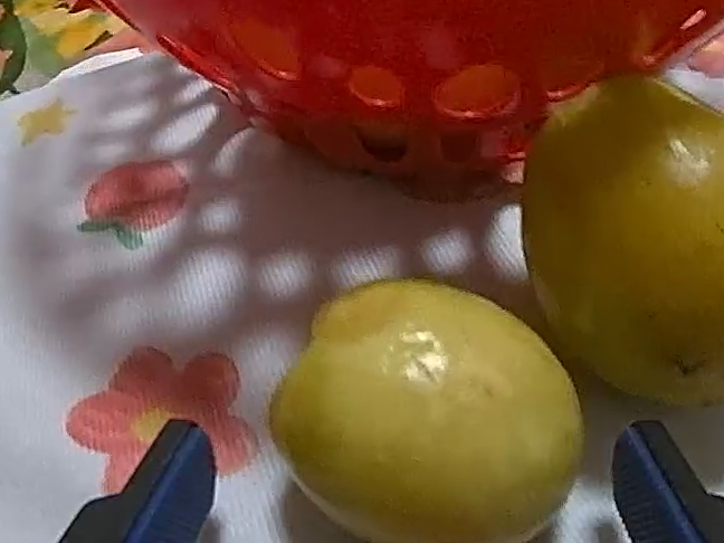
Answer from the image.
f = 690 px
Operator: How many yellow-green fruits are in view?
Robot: There are two yellow-green fruits.
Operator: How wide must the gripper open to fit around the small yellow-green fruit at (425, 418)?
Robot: 2.0 inches.
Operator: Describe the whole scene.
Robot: Two yellow-green fruits that look like lemons rest on a white cloth printed with a red flower and other colorful shapes. Behind them is a red container with holes, which casts a dotted shadow on the cloth. Two dark gripper fingertips reach in from the bottom edge, on either side of the nearer fruit.
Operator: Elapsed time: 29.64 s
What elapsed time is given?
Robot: 29.64 seconds
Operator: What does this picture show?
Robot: It shows a gripper positioned around a yellow-green fruit on a printed white cloth, with another similar fruit and a red perforated container nearby.
